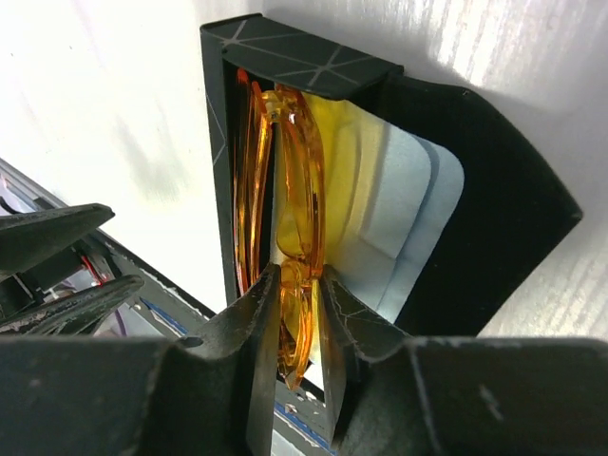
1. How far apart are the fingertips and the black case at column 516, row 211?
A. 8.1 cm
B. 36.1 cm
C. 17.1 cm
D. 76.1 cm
A.
